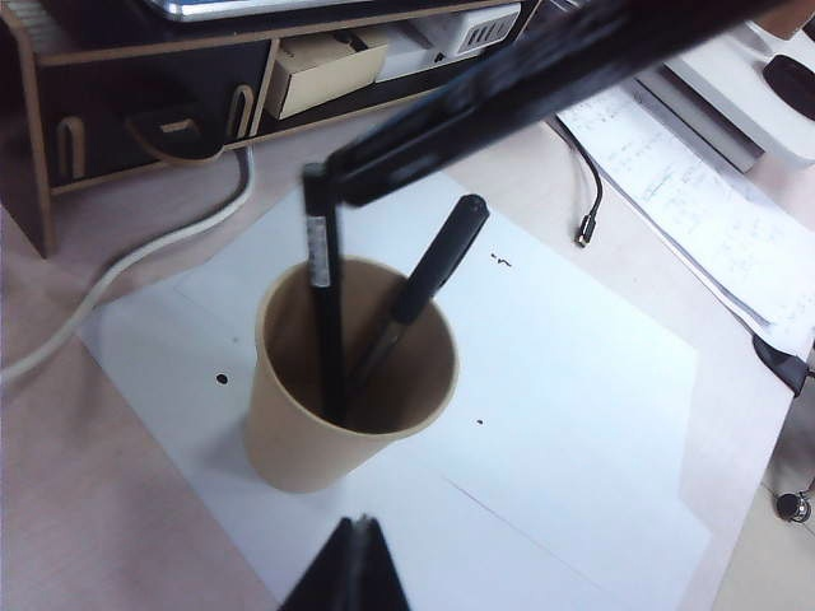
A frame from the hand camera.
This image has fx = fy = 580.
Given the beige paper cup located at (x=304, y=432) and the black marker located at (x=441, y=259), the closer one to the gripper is the beige paper cup.
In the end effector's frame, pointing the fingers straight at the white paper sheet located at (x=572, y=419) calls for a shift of 100 millimetres to the right and 150 millimetres down.
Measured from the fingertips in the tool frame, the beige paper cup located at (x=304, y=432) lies 30 millimetres to the left, 51 millimetres down and 84 millimetres forward.
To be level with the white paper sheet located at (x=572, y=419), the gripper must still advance 210 millimetres.
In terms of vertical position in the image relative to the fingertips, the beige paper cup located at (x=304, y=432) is further up.
